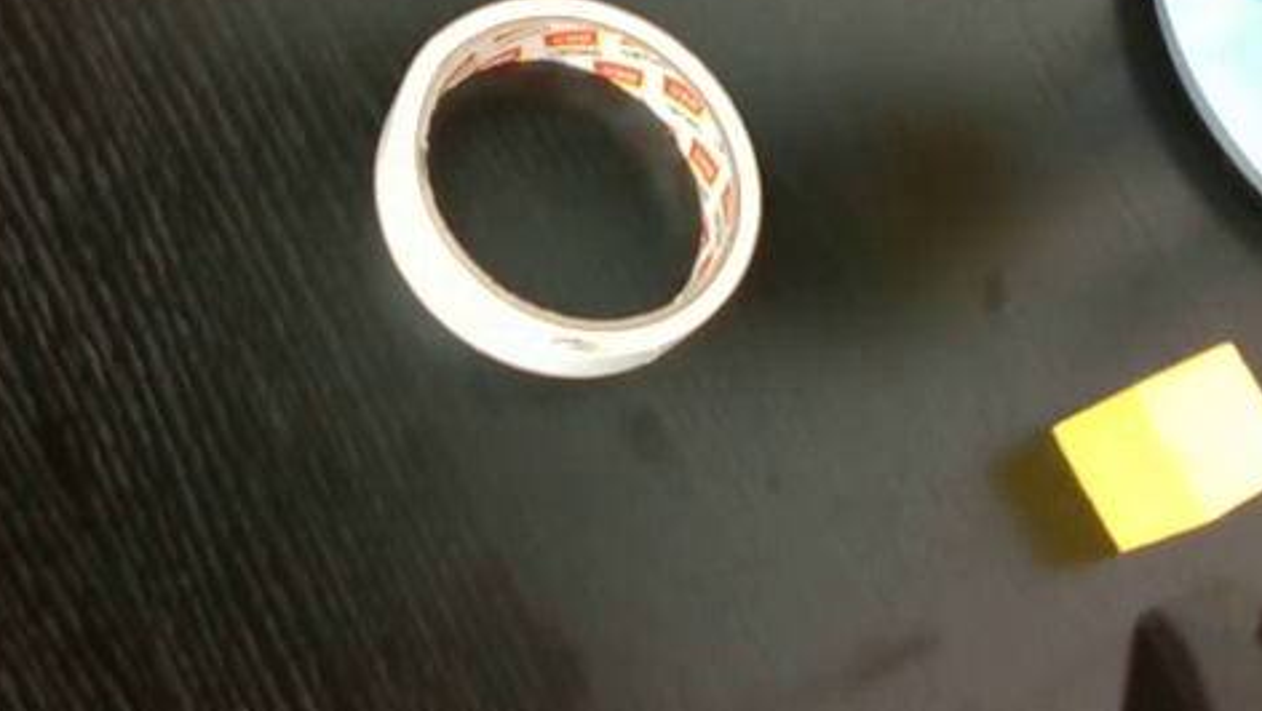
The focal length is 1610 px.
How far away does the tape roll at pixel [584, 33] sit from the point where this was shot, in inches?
15.0

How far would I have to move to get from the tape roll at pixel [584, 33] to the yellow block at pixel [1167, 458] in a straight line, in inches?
6.6

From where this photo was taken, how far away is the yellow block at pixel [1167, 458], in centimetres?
37.4

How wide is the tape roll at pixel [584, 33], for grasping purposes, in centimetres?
8.8

